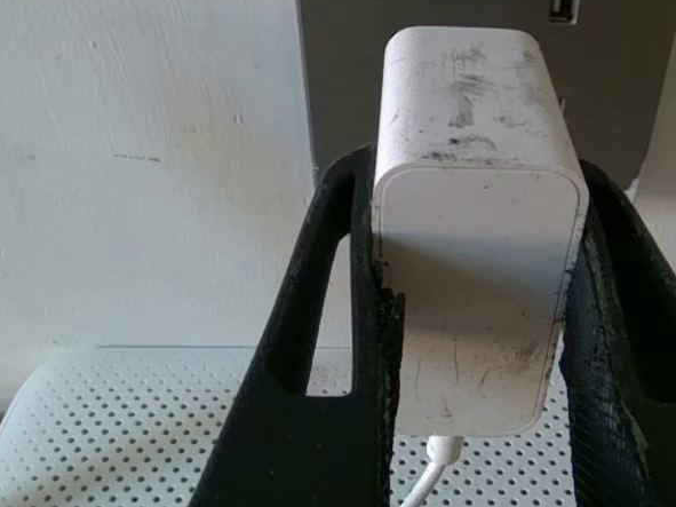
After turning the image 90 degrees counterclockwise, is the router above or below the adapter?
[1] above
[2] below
2
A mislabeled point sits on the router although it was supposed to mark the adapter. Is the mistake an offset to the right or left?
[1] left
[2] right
1
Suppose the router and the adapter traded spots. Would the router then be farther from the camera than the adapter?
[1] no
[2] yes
1
